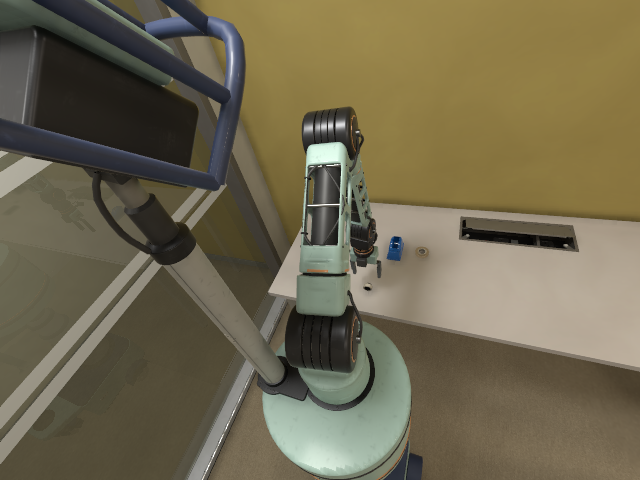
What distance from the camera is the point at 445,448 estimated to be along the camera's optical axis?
142.5 cm

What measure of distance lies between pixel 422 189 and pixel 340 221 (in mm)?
950

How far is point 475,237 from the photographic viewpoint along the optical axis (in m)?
1.34

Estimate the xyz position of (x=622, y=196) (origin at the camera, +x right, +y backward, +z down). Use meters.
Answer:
(1.108, -1.137, -0.159)

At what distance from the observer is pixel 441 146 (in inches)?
48.16

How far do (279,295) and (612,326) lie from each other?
1.11m

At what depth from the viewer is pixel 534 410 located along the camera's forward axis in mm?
1457

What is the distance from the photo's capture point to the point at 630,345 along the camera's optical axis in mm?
901

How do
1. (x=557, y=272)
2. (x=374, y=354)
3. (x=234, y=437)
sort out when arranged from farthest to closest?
(x=234, y=437) → (x=557, y=272) → (x=374, y=354)

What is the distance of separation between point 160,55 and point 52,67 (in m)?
0.08

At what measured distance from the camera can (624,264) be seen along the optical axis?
3.513 ft

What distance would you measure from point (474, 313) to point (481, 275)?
16.7cm

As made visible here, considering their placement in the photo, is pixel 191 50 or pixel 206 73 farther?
pixel 206 73

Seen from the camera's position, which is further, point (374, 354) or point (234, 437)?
point (234, 437)

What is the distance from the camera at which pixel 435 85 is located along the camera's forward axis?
3.508ft

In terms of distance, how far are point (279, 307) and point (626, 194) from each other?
178.8 centimetres

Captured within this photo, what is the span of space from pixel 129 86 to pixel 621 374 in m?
2.16

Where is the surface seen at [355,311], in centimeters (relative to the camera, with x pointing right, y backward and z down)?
(6.6, -58.1, 13.4)

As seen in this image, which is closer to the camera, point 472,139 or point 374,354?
point 374,354

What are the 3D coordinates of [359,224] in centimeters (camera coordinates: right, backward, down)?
(11.5, -90.2, -4.5)

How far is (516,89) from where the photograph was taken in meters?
1.00

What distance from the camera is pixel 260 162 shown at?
1.61 m

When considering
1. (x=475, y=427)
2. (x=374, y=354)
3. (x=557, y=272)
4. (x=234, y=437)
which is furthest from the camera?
(x=234, y=437)
